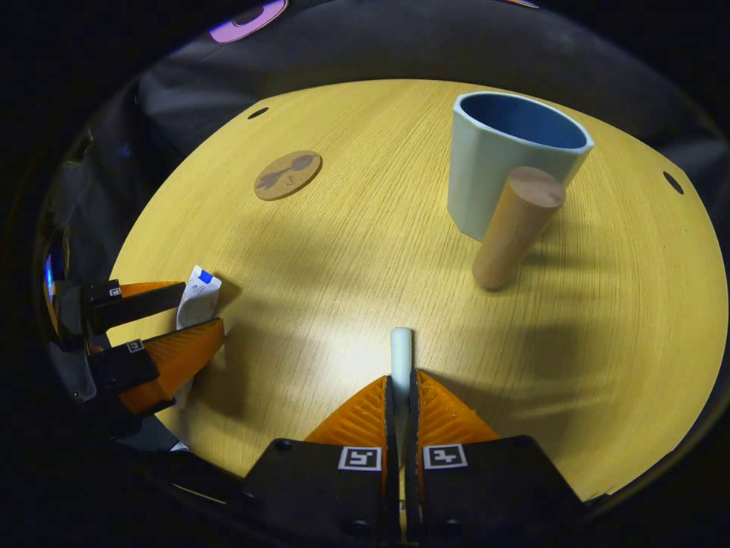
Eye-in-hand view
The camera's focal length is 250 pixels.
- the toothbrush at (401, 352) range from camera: 0.143 metres
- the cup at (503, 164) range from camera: 0.094 metres
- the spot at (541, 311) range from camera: 0.138 metres
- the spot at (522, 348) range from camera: 0.133 metres
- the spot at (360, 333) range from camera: 0.166 metres
